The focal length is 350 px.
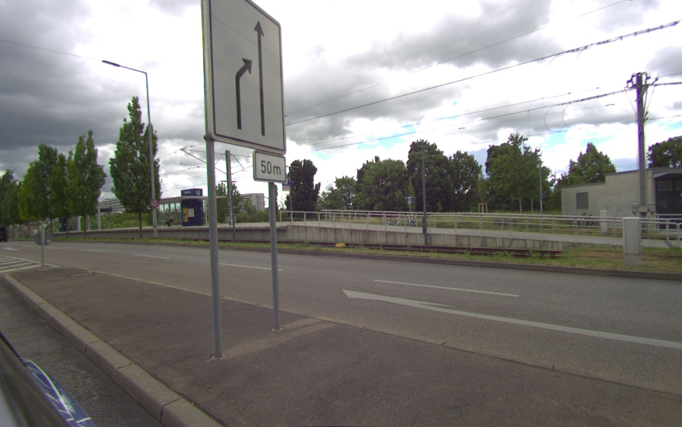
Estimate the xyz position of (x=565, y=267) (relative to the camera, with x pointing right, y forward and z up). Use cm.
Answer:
(565, 870, -132)

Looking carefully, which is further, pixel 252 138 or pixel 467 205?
pixel 467 205

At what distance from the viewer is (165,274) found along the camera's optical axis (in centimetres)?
990

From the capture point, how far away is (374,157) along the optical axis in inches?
2019

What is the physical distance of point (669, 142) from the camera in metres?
40.6

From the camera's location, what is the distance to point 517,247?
50.8 feet

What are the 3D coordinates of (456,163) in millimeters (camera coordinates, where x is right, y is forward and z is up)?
(15587, 45534, 6079)

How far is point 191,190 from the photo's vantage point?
3443cm

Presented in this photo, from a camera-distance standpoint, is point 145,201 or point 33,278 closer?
point 33,278

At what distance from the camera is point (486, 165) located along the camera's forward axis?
41965 millimetres

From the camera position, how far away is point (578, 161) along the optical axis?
138ft

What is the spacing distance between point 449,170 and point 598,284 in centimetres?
3857

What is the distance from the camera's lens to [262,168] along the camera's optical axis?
13.2 feet

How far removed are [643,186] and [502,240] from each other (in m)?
14.8

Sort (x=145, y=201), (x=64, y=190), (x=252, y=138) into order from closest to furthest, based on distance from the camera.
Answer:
(x=252, y=138)
(x=145, y=201)
(x=64, y=190)

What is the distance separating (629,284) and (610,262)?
2764mm

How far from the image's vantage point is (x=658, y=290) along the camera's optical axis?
21.3 ft

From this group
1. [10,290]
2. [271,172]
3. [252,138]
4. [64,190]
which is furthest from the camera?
[64,190]

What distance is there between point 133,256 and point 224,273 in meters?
7.74

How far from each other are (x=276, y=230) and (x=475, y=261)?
15.9 m

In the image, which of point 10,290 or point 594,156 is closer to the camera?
point 10,290

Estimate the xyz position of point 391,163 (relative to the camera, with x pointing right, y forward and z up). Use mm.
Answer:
(7474, 47027, 6271)

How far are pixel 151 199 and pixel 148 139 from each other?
14.6 ft
